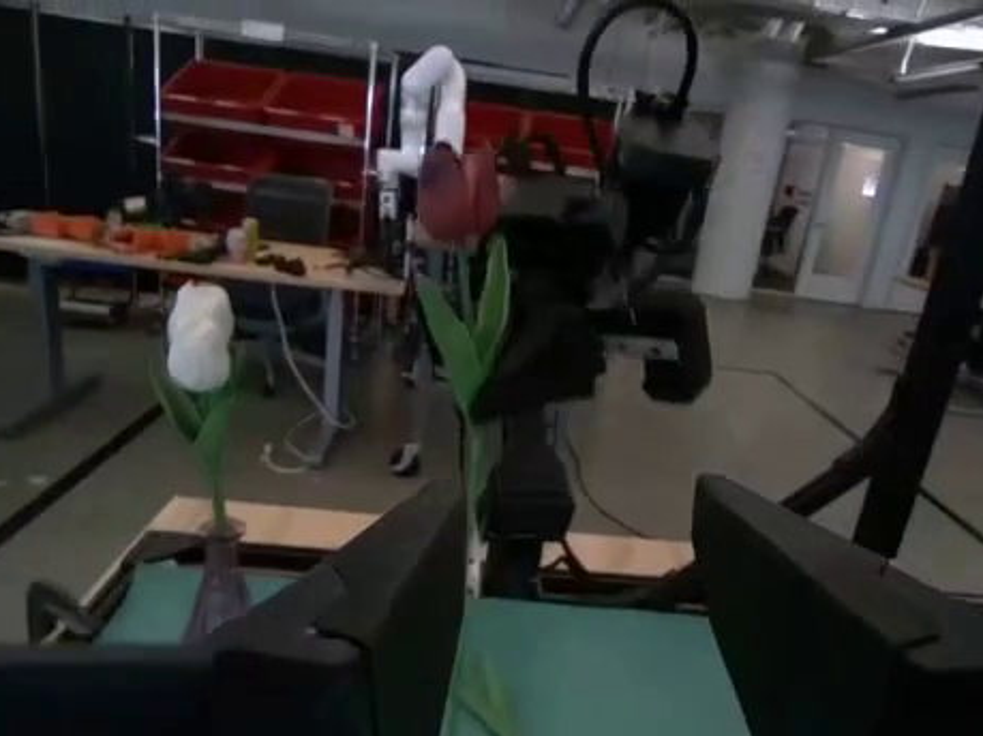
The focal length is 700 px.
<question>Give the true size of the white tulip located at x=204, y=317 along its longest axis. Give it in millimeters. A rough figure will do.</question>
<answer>Approx. 66 millimetres.</answer>
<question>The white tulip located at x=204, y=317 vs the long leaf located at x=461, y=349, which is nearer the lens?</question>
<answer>The long leaf.</answer>
